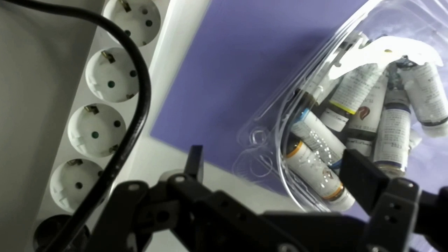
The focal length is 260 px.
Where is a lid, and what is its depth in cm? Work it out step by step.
Position in the image: (333, 120)
Edge pixels: (322, 114), (344, 126)
Size in pixels = sqrt((344 - 322)^2 + (126 - 114)^2) = 25 px
Actual size ≈ 2.1 cm
Depth = focal length * actual size / size in pixels = 260 * 2.1 / 25 = 21.8 cm
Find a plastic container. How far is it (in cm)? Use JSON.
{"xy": [401, 25], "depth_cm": 22.7}
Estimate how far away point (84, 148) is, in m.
0.194
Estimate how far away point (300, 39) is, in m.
0.241
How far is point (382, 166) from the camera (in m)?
0.211
